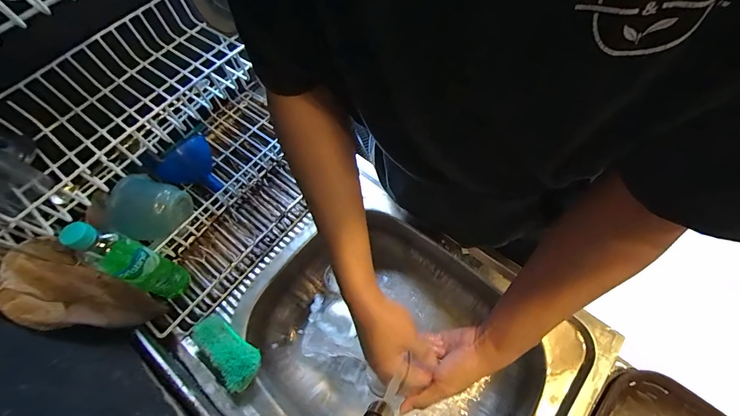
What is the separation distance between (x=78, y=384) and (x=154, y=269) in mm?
175

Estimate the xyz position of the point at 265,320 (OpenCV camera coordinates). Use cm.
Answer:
(-19.3, 20.9, 64.4)

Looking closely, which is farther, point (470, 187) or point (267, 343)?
point (267, 343)

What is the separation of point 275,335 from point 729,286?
2070mm

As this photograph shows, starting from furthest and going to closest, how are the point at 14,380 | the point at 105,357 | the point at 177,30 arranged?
1. the point at 177,30
2. the point at 105,357
3. the point at 14,380

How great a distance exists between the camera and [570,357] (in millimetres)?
532

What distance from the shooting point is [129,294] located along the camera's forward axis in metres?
0.514

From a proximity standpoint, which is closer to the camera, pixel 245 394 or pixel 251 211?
pixel 245 394

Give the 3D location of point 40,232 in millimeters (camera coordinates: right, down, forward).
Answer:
(-403, 30, 436)

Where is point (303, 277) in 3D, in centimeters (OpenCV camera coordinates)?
(-13.3, 14.2, 70.0)

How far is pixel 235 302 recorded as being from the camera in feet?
1.989

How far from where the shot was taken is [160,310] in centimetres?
56.7

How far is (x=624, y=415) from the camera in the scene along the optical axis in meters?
0.502

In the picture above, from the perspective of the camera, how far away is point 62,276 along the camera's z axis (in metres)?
0.433

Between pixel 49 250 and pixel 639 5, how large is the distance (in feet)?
2.003

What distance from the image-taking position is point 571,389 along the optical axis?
0.510 m

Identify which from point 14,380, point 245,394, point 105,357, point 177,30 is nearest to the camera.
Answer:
point 14,380

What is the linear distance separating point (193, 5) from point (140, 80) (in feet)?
0.530

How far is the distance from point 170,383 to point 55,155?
0.377m

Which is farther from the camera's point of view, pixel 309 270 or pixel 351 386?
pixel 309 270

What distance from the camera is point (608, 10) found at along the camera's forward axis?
6.85 inches

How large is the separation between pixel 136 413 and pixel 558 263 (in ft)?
1.638

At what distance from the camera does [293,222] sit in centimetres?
65.8
